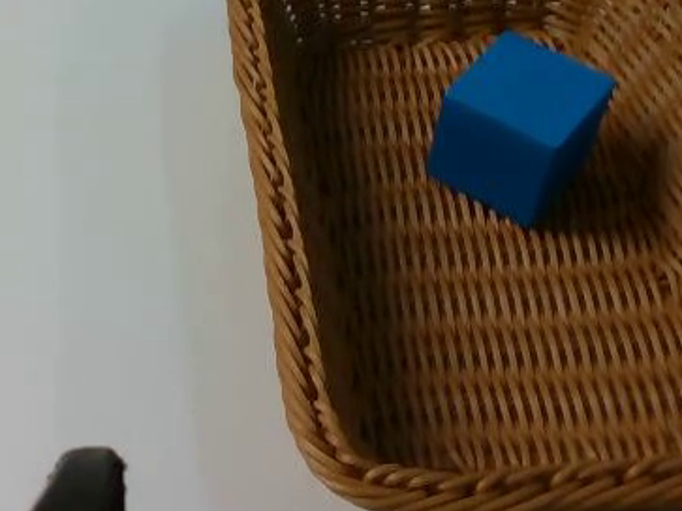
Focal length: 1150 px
The blue cube is approximately 66mm in width.
The blue cube sits 458mm from the camera.
The scene depth at the basket is 439mm.
